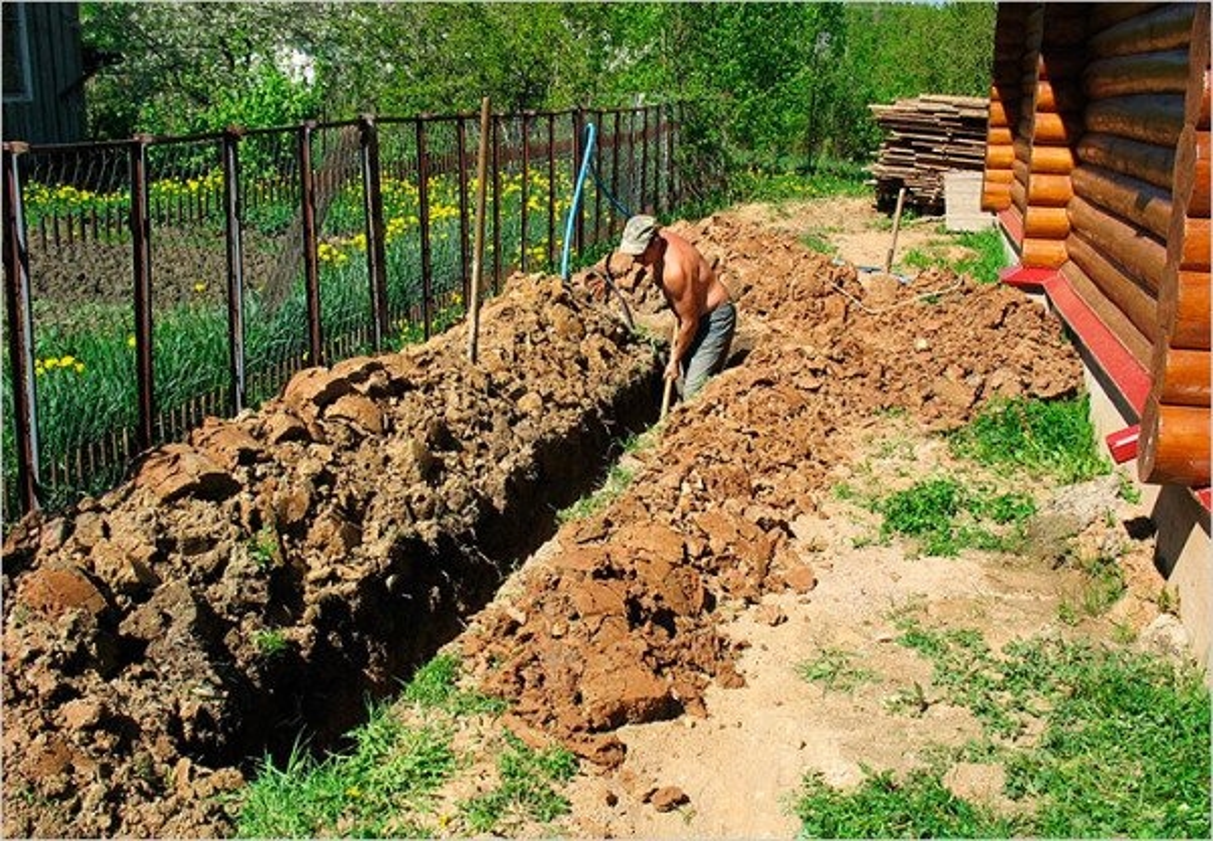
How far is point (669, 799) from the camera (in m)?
4.668
